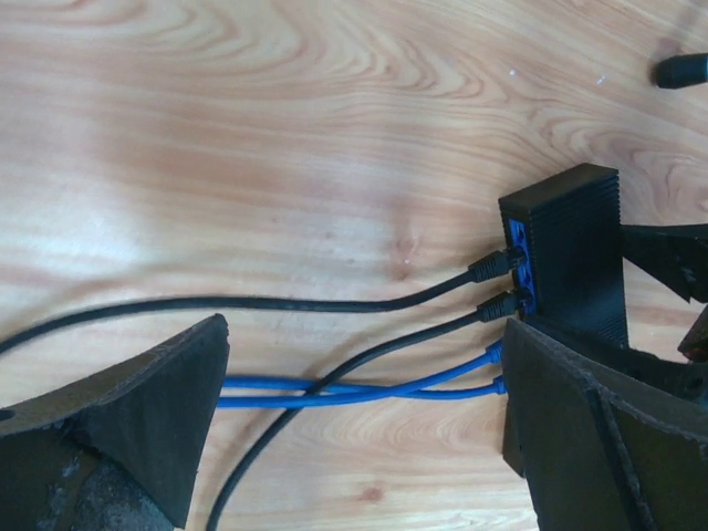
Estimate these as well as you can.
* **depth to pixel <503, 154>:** 27.6 cm
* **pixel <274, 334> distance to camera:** 26.3 cm
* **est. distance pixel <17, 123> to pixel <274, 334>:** 14.9 cm
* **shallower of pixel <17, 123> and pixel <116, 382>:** Pixel <116, 382>
